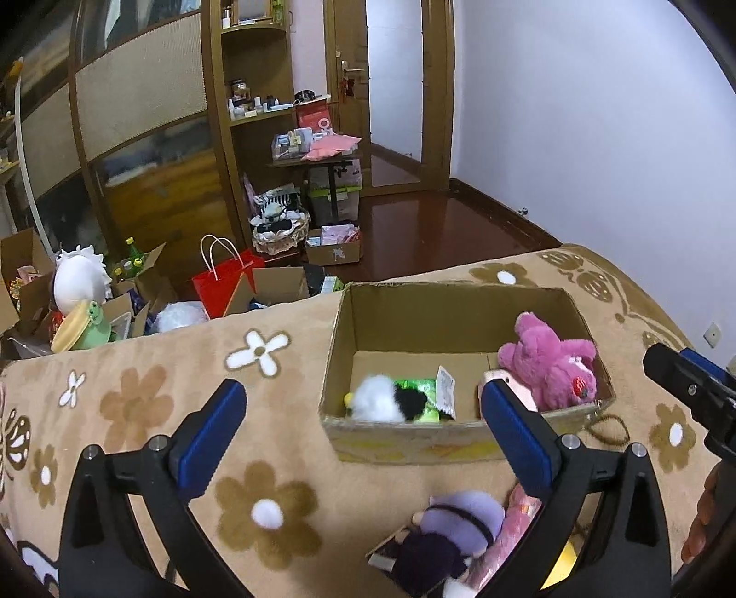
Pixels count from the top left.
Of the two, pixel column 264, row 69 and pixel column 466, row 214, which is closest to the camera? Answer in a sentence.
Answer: Looking at pixel column 264, row 69 and pixel column 466, row 214, what sits nearer the lens is pixel column 264, row 69.
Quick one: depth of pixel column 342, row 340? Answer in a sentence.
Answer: The depth at pixel column 342, row 340 is 26.1cm.
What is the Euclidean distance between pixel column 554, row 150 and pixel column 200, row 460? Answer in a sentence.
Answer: The distance from pixel column 554, row 150 to pixel column 200, row 460 is 171.6cm.
